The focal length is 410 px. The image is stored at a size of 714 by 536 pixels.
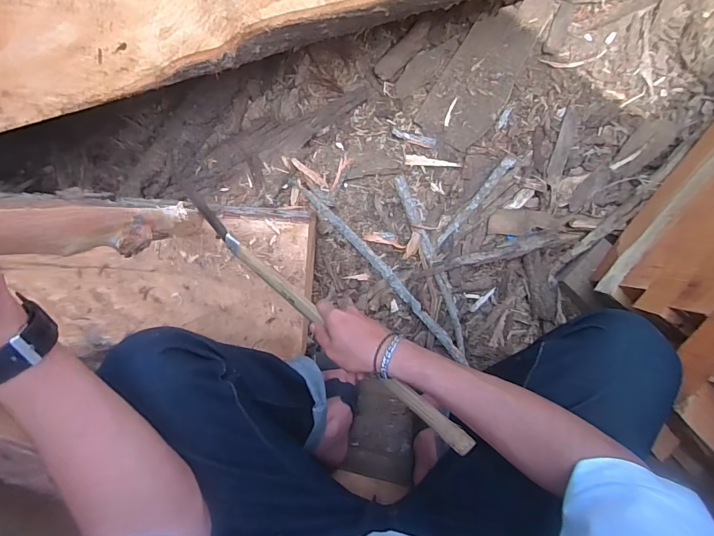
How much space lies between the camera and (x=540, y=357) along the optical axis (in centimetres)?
47.5

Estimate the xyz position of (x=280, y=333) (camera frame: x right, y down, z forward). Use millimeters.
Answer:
(-138, 118, 754)

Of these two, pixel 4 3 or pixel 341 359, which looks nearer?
pixel 341 359

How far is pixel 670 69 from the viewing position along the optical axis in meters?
0.88

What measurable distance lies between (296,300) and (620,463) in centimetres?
39.0

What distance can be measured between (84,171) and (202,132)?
0.988 ft

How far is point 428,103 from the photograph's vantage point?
0.89 m

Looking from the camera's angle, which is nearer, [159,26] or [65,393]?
[65,393]

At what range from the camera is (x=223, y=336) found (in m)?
0.75

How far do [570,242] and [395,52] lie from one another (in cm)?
55.9

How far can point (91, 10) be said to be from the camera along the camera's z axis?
0.58 metres

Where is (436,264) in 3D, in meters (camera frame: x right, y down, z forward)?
(0.176, -0.008, 0.914)

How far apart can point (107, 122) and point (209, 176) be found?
0.27 m

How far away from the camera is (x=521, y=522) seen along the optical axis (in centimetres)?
43.6

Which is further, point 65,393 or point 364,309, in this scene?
point 364,309

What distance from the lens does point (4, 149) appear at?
1099 millimetres

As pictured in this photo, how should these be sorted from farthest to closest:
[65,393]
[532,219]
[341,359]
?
1. [532,219]
2. [341,359]
3. [65,393]

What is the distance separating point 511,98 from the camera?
0.88 m

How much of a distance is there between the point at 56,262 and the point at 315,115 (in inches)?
22.22

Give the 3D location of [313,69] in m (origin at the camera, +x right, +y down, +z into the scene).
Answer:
(-0.095, -0.433, 0.906)

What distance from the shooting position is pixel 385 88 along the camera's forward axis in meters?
0.91

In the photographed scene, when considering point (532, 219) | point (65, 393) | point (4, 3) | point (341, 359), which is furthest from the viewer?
point (532, 219)

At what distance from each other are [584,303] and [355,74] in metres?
0.69
